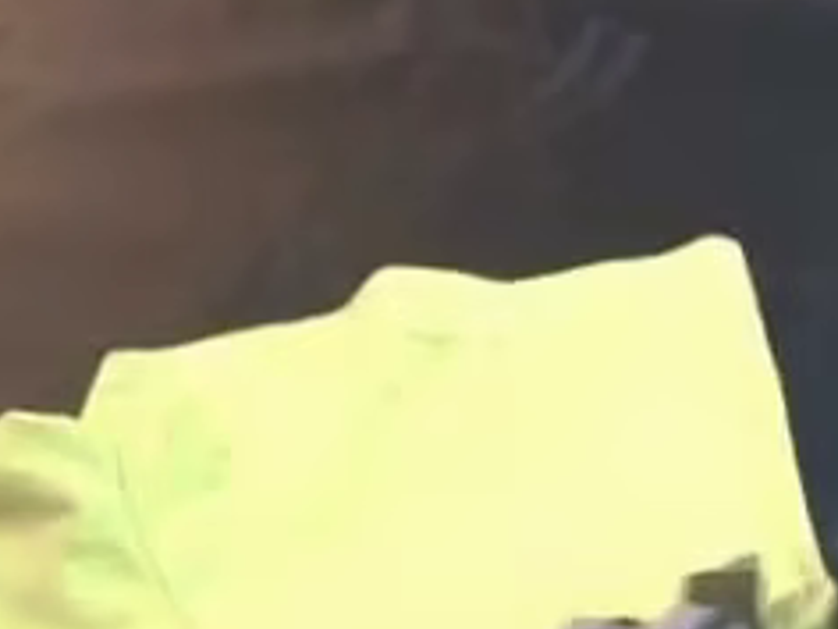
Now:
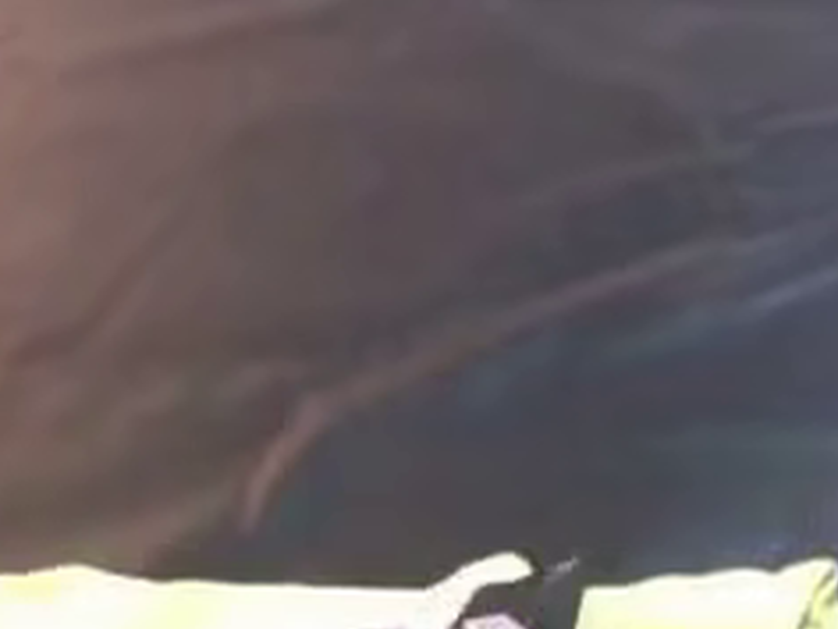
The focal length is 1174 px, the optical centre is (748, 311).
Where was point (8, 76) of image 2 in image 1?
out of view
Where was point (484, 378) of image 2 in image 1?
out of view
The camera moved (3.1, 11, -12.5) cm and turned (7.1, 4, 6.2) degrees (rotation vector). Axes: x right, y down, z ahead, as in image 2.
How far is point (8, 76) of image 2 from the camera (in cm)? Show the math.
Same point in image 1: out of view, so can't triangulate
Depth by eye ~ 48.1 cm
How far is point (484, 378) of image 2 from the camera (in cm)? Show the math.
Same point in image 1: out of view, so can't triangulate
Depth by eye ~ 30.9 cm
